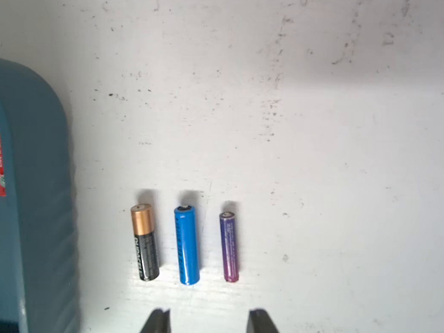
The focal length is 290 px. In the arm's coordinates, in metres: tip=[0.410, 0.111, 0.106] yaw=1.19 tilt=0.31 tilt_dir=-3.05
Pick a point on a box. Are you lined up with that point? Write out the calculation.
Box: pixel (40, 182)
Going straight down, the gripper lands at: (222, 220)
Error right in the picture ≈ -0.097 m
Error up in the picture ≈ 0.028 m
Picture right, in the arm's axes = (cos(yaw), sin(yaw)) = (cos(1.19), sin(1.19)) = (0.372, 0.928)
Picture up, in the arm's axes = (-sin(yaw), cos(yaw)) = (-0.928, 0.372)
Move = error right × picture right + error up × picture up = -0.097 × (0.372, 0.928) + 0.028 × (-0.928, 0.372) = (-0.062, -0.080) m
New position = tip + move = (0.410, 0.111) + (-0.062, -0.080) = (0.348, 0.031) m
Distance to move = √((-0.062)² + (-0.080)²) = 0.101 m
Lined up (within 0.02 m)? 0.101 ≥ 0.02, so no
